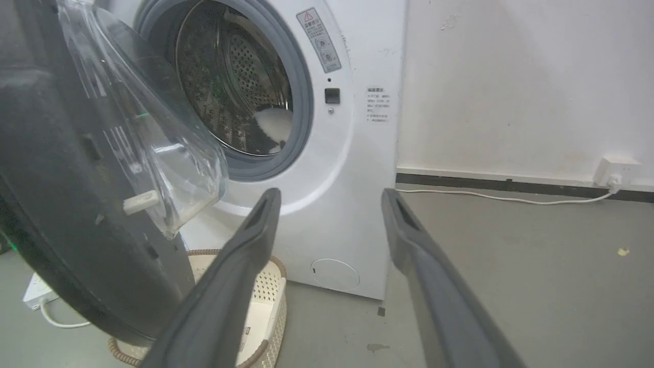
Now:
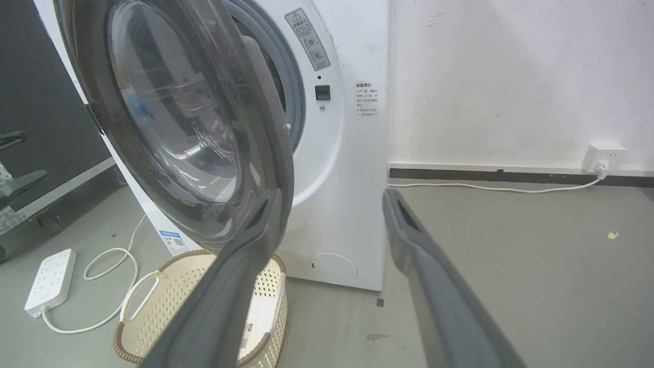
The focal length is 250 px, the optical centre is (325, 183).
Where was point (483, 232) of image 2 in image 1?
[489, 243]
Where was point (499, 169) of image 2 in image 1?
[508, 179]
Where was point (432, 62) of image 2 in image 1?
[444, 67]
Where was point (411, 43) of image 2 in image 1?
[423, 47]
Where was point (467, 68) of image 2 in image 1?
[480, 74]
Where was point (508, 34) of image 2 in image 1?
[524, 41]
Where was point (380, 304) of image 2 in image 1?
[381, 314]
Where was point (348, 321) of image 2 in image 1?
[348, 329]
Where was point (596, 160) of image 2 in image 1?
[608, 174]
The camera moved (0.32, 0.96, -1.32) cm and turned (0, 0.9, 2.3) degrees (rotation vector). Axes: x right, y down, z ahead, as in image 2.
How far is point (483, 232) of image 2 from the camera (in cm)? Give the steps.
Match in image 1: (489, 243)
Lens distortion: small
Corrected for the turn = (489, 243) rotated by (0, -0.9, -2.3) degrees = (486, 236)
Shift in y = 236 − 232 = 4 px, too small to triangulate
Depth by eye ≈ 73.2 cm
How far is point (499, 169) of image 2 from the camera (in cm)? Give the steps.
Match in image 1: (508, 179)
Lens distortion: small
Corrected for the turn = (508, 179) rotated by (0, -0.9, -2.3) degrees = (502, 172)
Shift in x = 502 − 499 = 3 px, too small to triangulate
Depth by eye ≈ 87.6 cm
